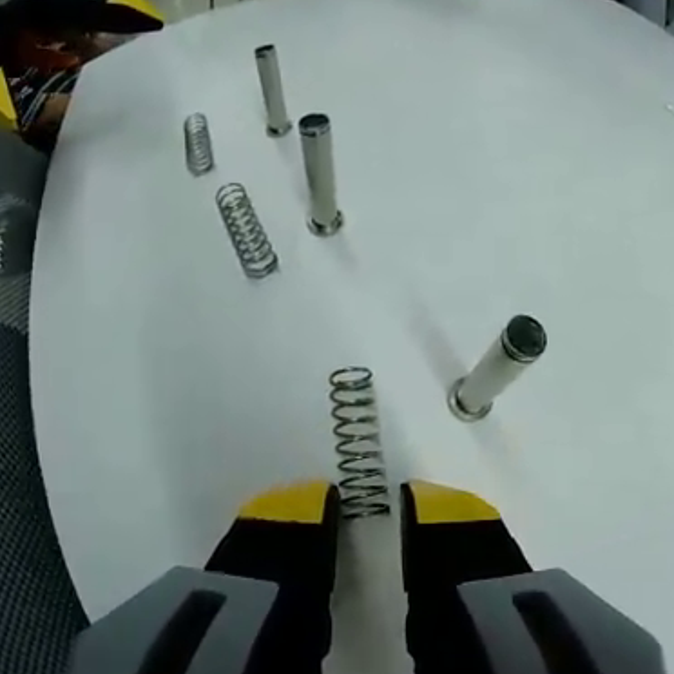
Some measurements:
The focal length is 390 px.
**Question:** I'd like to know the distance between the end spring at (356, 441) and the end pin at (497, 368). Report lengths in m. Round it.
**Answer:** ~0.06 m

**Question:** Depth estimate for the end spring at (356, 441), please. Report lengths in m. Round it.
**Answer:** Somewhere near 0.13 m.

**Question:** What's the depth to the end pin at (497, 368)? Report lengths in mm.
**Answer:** 98 mm, roughly.

